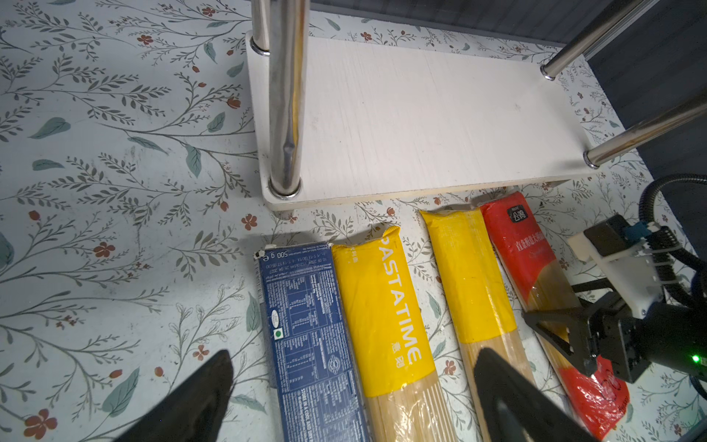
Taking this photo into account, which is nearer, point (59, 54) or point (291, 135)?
point (291, 135)

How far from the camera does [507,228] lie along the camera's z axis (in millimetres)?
338

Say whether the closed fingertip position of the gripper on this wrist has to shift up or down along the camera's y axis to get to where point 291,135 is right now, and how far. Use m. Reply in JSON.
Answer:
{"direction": "up", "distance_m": 0.101}

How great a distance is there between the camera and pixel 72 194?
23.7cm

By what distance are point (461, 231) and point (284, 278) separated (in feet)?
0.731

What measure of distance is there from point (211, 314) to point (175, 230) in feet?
0.289

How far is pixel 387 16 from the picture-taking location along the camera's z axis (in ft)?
1.501

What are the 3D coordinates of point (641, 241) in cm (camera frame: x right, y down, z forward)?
(29.1, 1.9, 25.0)

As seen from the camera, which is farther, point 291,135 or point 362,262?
point 362,262

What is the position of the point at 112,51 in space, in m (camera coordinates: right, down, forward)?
(-0.283, -0.187, 0.291)

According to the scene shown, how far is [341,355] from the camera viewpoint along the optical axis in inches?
9.01

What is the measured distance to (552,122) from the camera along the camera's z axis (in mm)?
385

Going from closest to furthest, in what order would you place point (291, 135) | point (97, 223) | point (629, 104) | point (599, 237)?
1. point (291, 135)
2. point (97, 223)
3. point (599, 237)
4. point (629, 104)

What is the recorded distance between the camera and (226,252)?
25.9 cm

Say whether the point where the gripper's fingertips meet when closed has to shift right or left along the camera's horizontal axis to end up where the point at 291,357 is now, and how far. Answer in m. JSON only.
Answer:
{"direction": "left", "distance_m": 0.054}

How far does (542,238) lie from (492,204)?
89 millimetres

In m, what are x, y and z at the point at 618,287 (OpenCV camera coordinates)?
(0.266, 0.062, 0.249)

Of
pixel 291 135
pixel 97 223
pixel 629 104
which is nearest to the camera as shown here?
pixel 291 135

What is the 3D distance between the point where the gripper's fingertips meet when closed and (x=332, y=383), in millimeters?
151

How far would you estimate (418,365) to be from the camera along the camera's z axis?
25.1cm

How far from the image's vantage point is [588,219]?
1.437ft

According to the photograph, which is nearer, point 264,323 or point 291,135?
point 291,135

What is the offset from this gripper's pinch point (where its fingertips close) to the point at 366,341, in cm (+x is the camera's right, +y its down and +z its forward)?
(1.4, 6.3, 15.6)

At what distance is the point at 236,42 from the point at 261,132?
0.643 ft

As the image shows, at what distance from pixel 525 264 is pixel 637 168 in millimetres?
466

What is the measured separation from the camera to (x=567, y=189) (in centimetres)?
44.9

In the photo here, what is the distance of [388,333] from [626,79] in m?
0.849
